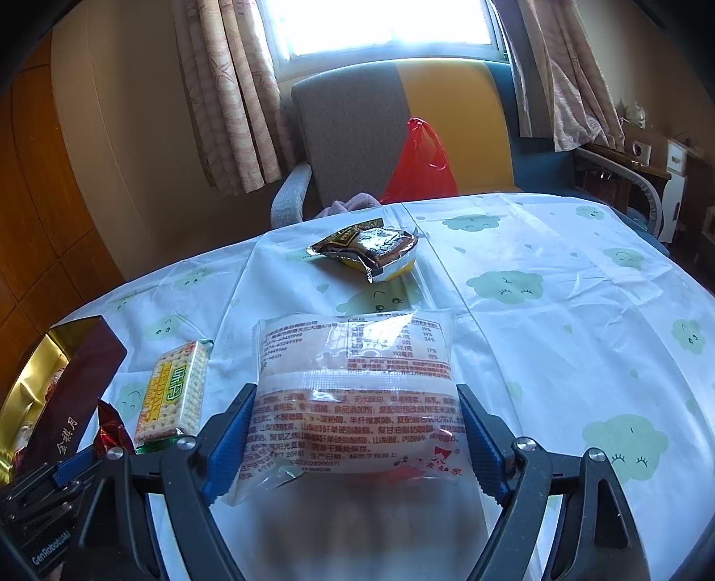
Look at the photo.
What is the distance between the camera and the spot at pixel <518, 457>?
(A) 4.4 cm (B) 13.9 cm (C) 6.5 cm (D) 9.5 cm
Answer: (C)
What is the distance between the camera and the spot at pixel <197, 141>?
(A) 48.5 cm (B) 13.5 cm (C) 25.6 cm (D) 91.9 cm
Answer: (D)
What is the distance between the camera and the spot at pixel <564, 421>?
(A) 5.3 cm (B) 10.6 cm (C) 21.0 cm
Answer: (B)
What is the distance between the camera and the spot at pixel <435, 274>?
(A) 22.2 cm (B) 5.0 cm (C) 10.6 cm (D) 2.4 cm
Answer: (A)
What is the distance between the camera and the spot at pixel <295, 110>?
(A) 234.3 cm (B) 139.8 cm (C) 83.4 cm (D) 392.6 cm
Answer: (C)
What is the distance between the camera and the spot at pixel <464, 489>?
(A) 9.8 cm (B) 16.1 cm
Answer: (A)
